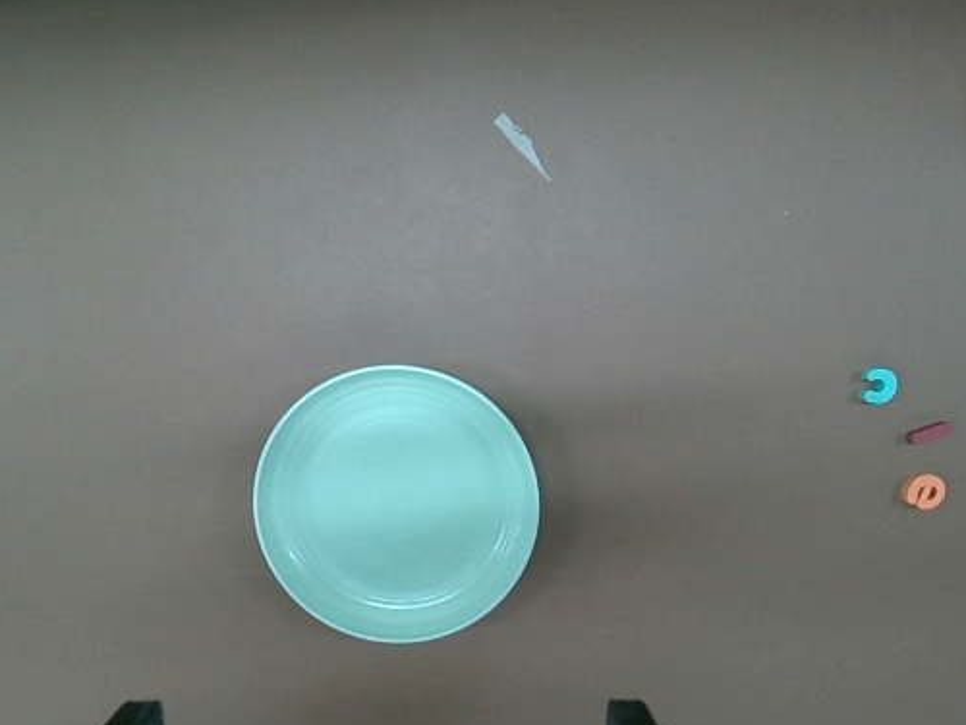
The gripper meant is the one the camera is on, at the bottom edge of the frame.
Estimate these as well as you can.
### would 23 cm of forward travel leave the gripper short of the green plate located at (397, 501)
Yes

